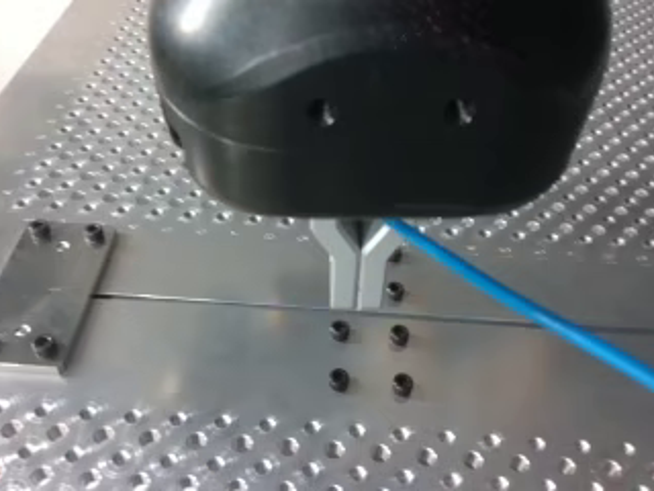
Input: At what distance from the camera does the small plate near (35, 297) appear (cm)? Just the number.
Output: 31.4
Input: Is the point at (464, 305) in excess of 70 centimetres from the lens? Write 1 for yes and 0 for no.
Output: 0
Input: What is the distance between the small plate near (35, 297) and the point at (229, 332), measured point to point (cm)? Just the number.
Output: 10.1
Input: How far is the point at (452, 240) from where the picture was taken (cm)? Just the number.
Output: 37.3
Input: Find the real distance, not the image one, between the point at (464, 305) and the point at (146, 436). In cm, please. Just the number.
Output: 17.5
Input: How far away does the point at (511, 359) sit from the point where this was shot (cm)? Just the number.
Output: 31.1
